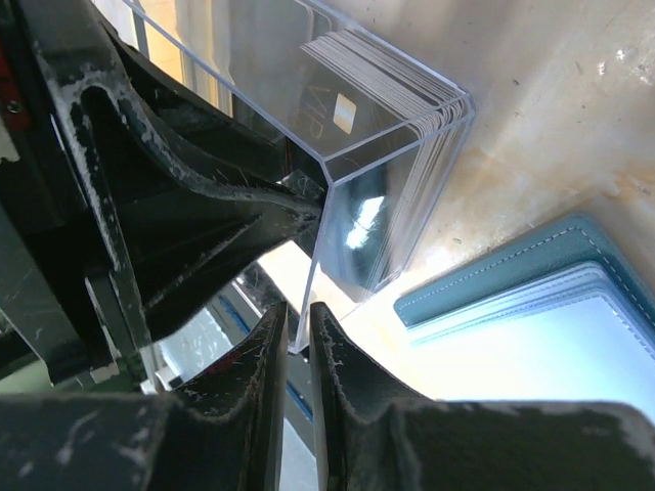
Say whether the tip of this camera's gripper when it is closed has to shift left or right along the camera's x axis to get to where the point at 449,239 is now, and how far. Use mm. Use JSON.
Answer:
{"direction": "right", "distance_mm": 56}

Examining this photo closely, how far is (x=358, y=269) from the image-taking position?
161mm

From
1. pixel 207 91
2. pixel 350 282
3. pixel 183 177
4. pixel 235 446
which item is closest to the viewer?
pixel 235 446

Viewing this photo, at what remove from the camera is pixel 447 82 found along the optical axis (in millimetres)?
139

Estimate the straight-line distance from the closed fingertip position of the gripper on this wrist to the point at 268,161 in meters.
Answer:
0.061

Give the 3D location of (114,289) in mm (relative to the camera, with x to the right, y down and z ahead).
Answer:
(-52, 11, 104)

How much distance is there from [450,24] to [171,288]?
113 millimetres

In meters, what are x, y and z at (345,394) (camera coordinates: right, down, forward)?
(0.003, 0.025, 0.074)

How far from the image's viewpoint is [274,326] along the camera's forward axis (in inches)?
4.56

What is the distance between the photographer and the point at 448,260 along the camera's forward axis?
0.572ft

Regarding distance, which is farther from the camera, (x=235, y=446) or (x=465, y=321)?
(x=465, y=321)

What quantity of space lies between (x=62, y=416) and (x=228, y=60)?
0.647 feet

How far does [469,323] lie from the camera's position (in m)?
0.164

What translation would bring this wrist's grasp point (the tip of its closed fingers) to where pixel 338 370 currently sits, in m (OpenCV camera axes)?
(0.012, 0.003, -0.061)

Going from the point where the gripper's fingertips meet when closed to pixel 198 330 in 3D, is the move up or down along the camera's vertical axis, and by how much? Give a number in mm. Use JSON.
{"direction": "down", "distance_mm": 77}

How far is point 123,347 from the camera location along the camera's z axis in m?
0.123

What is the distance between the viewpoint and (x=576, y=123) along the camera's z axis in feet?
0.385

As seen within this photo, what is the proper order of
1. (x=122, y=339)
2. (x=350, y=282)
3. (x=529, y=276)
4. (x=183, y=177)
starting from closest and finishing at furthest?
(x=183, y=177)
(x=122, y=339)
(x=529, y=276)
(x=350, y=282)

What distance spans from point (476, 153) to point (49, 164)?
11.9 cm

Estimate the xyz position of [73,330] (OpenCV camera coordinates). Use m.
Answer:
(-0.063, 0.021, 0.106)

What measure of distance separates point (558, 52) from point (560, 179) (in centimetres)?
3.4

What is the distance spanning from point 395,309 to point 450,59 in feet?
0.377

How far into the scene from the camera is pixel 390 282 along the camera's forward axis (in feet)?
0.648

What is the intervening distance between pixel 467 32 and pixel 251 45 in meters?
0.098

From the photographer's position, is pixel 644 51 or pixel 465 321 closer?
pixel 644 51

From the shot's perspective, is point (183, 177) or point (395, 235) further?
point (395, 235)

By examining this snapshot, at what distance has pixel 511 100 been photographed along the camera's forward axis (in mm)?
128
